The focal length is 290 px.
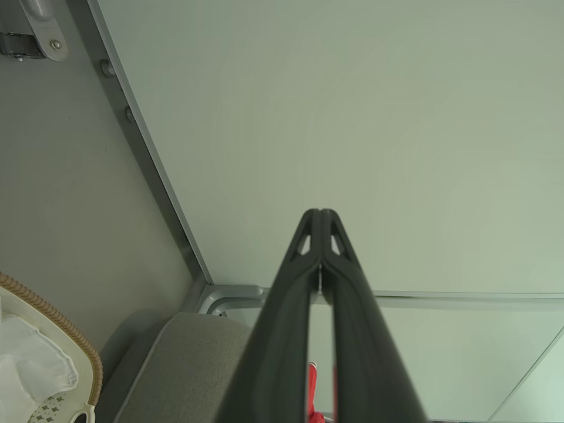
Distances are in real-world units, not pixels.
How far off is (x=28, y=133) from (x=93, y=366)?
38.3 centimetres

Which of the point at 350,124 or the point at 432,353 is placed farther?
the point at 432,353

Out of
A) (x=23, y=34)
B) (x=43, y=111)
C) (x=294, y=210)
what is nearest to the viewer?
(x=23, y=34)

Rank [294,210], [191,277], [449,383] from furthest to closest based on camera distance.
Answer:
[449,383]
[191,277]
[294,210]

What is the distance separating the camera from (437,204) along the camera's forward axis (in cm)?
61.6

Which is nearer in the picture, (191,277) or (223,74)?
(223,74)

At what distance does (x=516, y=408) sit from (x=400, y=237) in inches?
43.79

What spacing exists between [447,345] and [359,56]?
3.193ft

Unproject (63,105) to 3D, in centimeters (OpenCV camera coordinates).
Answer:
(-40.1, -19.6, 54.4)

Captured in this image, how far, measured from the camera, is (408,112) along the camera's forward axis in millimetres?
511

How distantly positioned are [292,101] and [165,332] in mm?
584

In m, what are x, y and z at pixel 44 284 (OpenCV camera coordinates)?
(-0.402, 0.123, 0.513)

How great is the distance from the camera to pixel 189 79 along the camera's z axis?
56.2 cm

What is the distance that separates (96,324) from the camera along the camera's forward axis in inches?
24.13

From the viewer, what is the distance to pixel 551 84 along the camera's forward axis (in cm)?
42.2

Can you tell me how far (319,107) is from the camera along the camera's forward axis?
0.544 m

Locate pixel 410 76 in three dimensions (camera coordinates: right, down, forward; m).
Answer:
(0.228, -0.239, 0.474)

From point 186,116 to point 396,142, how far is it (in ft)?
1.434

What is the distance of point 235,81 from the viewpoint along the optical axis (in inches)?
21.50

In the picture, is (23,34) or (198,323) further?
(198,323)

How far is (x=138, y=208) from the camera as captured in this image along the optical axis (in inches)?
28.97

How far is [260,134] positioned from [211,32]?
20.3 centimetres

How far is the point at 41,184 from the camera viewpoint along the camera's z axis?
0.509m
